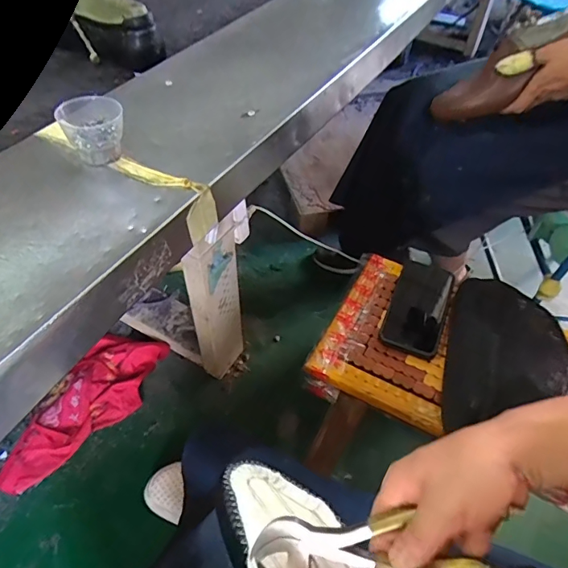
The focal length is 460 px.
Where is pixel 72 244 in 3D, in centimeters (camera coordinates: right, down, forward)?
(-19.1, -3.6, 41.6)

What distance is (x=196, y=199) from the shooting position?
46.1 cm

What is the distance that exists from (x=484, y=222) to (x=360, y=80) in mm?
377

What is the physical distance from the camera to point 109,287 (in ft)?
1.311

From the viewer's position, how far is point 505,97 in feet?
2.714

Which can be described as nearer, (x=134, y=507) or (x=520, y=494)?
(x=520, y=494)

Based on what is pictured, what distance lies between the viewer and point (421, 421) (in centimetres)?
57.8

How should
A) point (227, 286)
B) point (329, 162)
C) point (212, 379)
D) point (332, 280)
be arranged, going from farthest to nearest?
point (329, 162) > point (332, 280) > point (212, 379) > point (227, 286)

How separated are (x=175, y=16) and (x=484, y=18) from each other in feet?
6.054

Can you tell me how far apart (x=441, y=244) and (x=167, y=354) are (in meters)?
0.670

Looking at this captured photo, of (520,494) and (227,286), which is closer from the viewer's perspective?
(520,494)

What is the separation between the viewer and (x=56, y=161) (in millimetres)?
481

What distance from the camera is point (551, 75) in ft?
2.531

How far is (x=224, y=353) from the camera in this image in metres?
1.007

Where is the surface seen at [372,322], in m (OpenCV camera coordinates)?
(0.128, 0.055, 0.666)

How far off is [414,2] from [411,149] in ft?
1.262

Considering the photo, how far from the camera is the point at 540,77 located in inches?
31.03

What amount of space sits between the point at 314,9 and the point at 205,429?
88.8 cm

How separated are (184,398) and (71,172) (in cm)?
72.2

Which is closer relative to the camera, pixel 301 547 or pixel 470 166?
pixel 301 547

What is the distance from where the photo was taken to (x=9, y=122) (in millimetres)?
601

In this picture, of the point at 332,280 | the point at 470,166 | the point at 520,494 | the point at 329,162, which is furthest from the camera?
the point at 329,162

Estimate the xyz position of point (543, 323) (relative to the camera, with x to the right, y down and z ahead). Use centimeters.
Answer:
(35.0, 5.4, 62.3)
